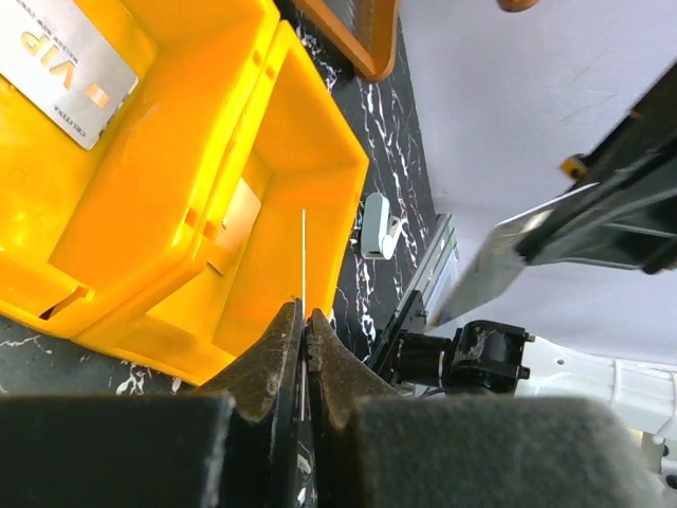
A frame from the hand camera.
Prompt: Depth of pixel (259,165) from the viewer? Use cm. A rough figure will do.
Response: 33 centimeters

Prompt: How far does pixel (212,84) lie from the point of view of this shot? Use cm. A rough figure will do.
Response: 21 centimeters

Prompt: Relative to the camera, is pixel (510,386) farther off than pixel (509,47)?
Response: No

